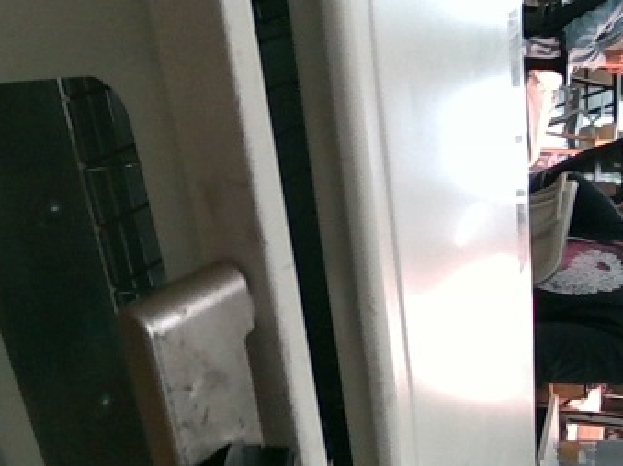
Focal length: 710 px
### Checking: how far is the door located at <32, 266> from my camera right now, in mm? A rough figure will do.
234 mm

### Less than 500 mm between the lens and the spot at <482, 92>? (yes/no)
yes

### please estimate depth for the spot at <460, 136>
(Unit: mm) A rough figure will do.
228 mm

